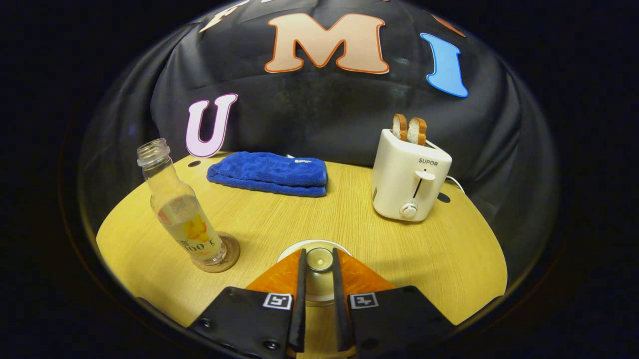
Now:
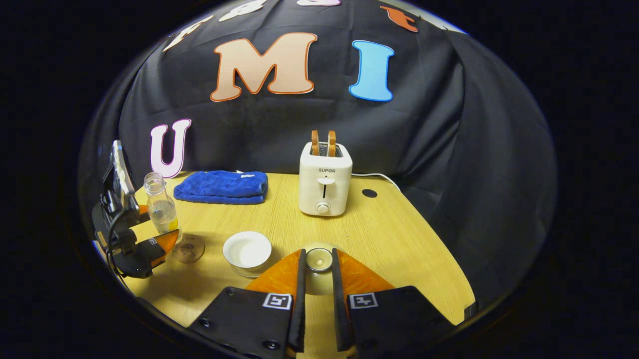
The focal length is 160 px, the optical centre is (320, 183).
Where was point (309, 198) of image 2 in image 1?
[396, 196]
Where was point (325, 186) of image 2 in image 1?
[420, 183]
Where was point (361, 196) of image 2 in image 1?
[436, 201]
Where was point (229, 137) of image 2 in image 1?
[285, 115]
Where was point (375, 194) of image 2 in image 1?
[448, 200]
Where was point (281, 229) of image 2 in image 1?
[351, 234]
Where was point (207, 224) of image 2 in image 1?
[248, 218]
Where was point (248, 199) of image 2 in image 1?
[306, 189]
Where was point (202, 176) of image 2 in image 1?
[246, 156]
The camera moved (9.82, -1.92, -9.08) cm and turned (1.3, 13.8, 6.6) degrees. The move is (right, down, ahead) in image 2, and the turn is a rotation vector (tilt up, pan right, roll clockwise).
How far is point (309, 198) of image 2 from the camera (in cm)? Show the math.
Match in image 1: (396, 196)
Lens distortion: too large to triangulate
Estimated depth: about 38.8 cm
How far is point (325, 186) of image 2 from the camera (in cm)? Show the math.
Match in image 1: (420, 183)
Lens distortion: too large to triangulate
Estimated depth: about 36.6 cm
